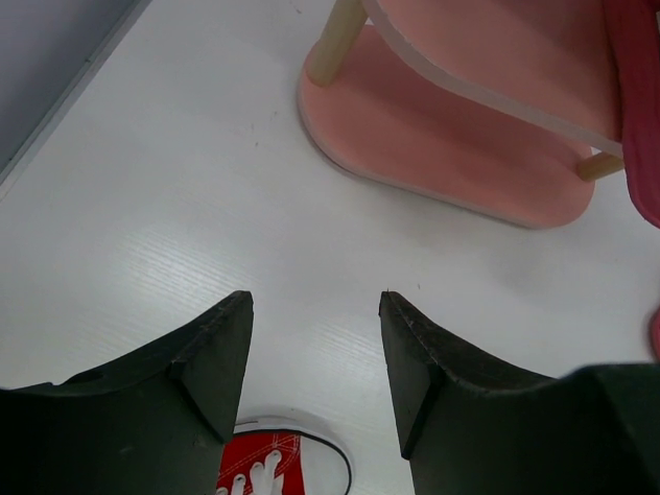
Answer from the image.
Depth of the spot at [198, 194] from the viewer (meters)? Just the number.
0.395

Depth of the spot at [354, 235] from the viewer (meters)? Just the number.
0.436

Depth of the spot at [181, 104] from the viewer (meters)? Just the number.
0.407

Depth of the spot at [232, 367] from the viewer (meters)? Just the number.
0.123

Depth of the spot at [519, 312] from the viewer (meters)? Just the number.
0.480

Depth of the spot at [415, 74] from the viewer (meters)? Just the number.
0.462

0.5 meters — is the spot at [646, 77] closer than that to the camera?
Yes.

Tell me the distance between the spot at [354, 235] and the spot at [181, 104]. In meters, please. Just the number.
0.219

